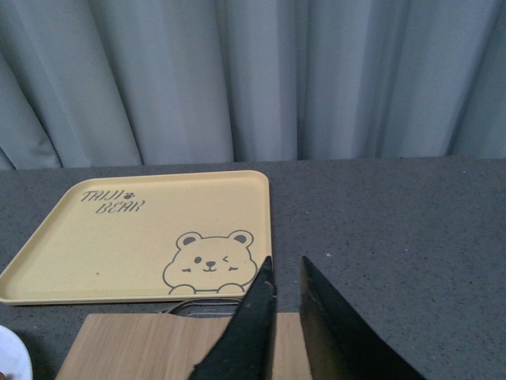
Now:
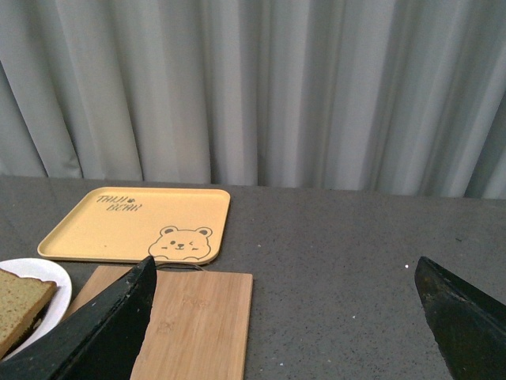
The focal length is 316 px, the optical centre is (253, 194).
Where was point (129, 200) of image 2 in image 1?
[126, 196]
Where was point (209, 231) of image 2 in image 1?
[248, 236]
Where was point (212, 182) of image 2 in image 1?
[235, 159]
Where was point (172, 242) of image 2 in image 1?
[197, 260]
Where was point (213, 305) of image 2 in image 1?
out of view
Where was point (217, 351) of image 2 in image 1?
out of view
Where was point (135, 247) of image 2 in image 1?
[142, 272]
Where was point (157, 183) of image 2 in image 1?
[162, 166]
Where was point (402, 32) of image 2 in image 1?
out of view
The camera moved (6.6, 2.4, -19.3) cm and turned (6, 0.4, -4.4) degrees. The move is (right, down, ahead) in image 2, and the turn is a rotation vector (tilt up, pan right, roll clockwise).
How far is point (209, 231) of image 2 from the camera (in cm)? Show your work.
Match in image 1: (248, 236)
Lens distortion: small
Without the rotation = (248, 236) rotated by (-6, -0.4, 4.4) degrees = (241, 270)
Disparity in y = 270 - 231 = 39 px
Pixels from centre = 270 - 194 = 76 px
Depth = (focal length * move down - pixels from centre * move ahead) / disparity = (316 * 2.4 - 76 * (-19.3)) / 39 = (758.4 - (-1466.8)) / 39 = 2225.2 / 39 = 57.1 cm
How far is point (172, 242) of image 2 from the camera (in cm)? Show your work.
Match in image 1: (197, 260)
Lens distortion: small
Without the rotation = (197, 260) rotated by (-6, -0.4, 4.4) degrees = (187, 291)
Disparity in y = 291 - 242 = 49 px
Pixels from centre = 291 - 194 = 97 px
Depth = (focal length * move down - pixels from centre * move ahead) / disparity = (316 * 2.4 - 97 * (-19.3)) / 49 = (758.4 - (-1872.1)) / 49 = 2630.5 / 49 = 53.7 cm
